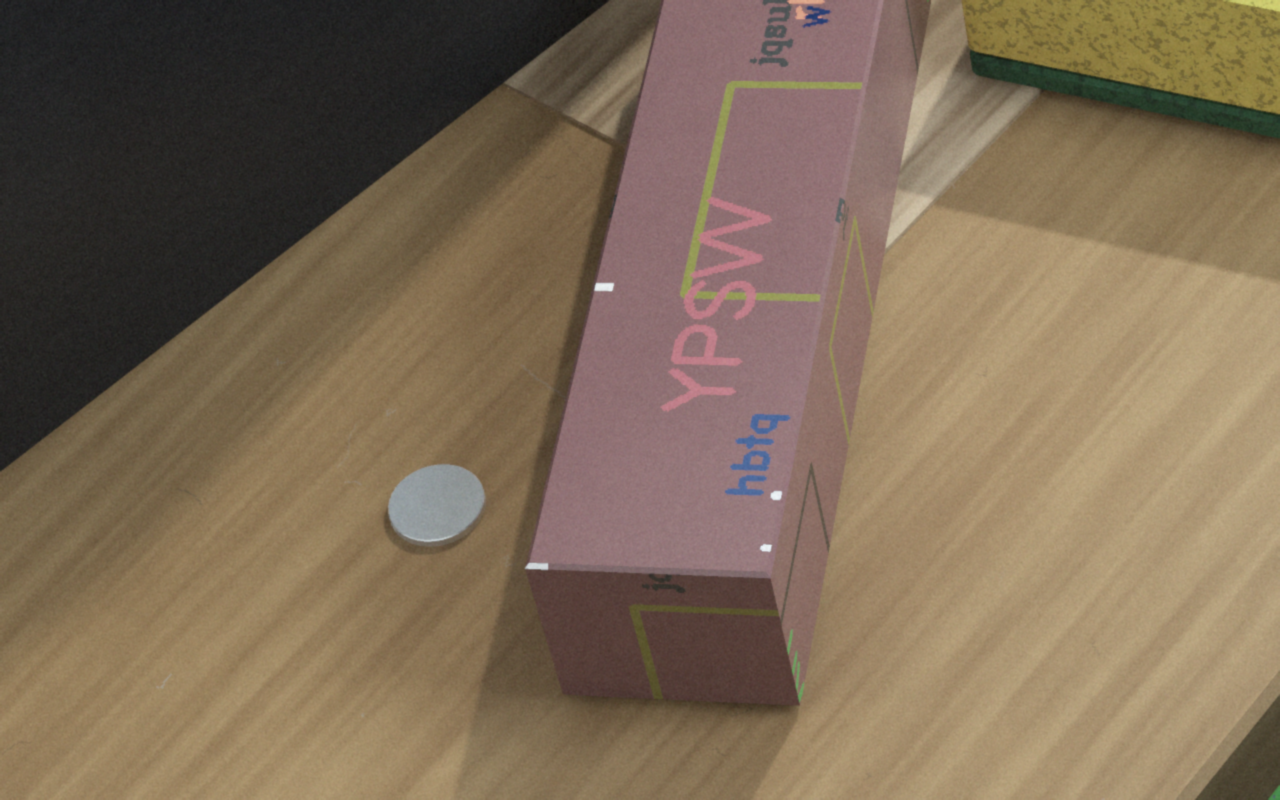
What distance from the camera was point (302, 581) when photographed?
817mm

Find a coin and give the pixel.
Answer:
(436, 505)

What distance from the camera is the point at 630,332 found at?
31.08 inches

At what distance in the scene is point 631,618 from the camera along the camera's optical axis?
0.765m

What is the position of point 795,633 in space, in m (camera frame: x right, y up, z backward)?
(0.028, -0.041, -0.771)

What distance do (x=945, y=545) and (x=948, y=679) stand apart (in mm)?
30

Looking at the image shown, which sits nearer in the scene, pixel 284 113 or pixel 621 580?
pixel 621 580

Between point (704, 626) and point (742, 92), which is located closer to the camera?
point (704, 626)

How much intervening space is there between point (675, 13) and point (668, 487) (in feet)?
0.388

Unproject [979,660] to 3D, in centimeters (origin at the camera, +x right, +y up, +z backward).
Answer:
(6.1, -4.7, -77.9)

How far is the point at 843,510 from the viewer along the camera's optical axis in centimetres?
80.6

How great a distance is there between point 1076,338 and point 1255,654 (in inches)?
3.25

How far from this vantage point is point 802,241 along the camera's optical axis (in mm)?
797

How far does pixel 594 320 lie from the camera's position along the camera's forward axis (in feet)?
2.601

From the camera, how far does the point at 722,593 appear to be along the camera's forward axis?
75.4cm

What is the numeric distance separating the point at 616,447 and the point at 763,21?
0.106 meters

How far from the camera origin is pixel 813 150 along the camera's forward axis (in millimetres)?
811
